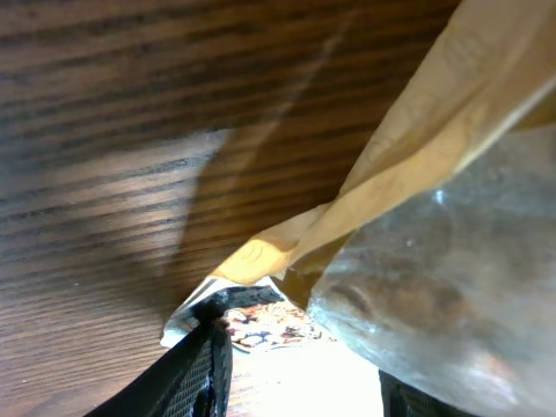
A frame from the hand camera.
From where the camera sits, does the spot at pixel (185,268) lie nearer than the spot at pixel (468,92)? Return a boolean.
false

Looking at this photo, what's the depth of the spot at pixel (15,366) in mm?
97

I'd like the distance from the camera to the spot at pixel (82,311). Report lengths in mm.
81

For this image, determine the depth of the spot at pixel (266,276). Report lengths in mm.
71

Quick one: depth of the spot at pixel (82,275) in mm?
71

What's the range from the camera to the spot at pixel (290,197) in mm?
61

